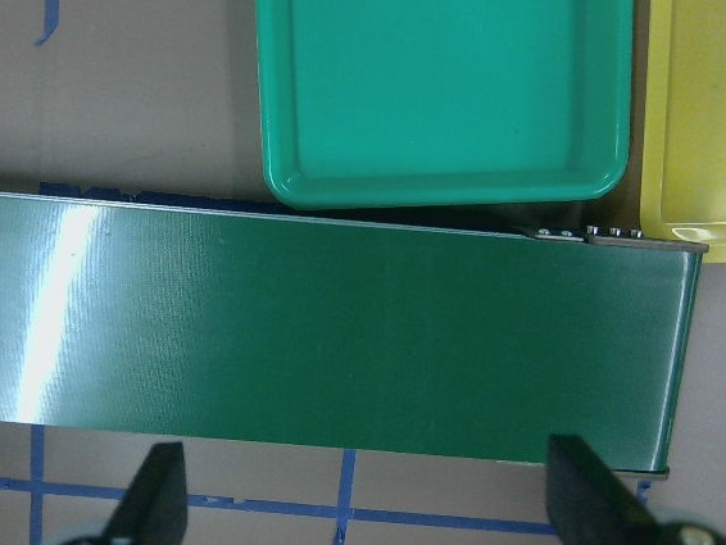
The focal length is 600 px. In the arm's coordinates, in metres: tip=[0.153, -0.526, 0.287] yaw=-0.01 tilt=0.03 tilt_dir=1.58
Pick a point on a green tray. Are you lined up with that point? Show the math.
Green tray: at (441, 67)
Going straight down, the gripper lands at: (338, 300)
Gap right in the image ≈ 0.078 m
Gap up in the image ≈ 0.156 m
Image right, in the arm's axes = (cos(yaw), sin(yaw)) = (cos(-0.01), sin(-0.01)) = (1.000, -0.010)
Image up, in the arm's axes = (-sin(yaw), cos(yaw)) = (0.010, 1.000)
Move = gap right * image right + gap up * image up = 0.078 * (1.000, -0.010) + 0.156 * (0.010, 1.000) = (0.080, 0.155) m
Target = tip + move = (0.153, -0.526) + (0.080, 0.155) = (0.233, -0.371) m
Length of the move = sqrt(0.080^2 + 0.155^2) = 0.174 m
Lined up (within 0.02 m)? 0.174 >= 0.02, so no
